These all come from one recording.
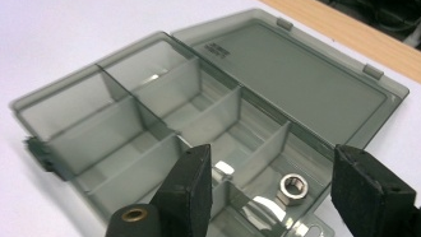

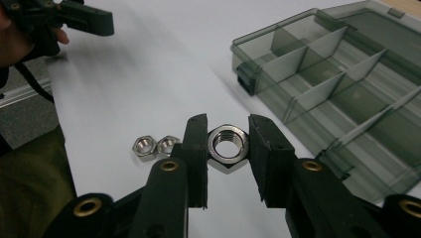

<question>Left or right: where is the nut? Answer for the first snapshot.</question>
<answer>right</answer>
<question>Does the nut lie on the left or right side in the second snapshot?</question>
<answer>left</answer>
